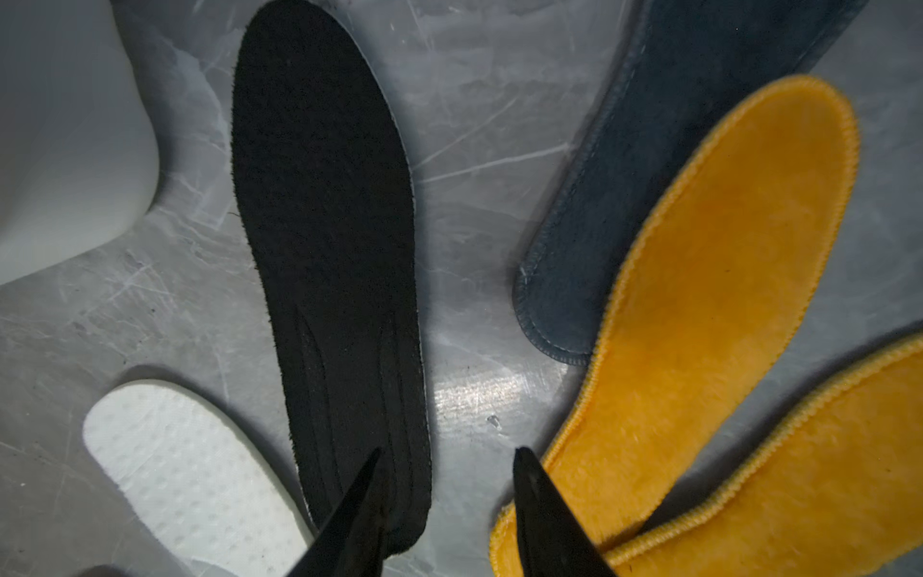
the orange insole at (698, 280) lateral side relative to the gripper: right
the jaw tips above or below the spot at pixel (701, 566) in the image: above
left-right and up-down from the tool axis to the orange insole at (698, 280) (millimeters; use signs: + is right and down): 101, -29
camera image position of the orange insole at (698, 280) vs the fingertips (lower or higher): higher
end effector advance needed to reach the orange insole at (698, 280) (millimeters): 58
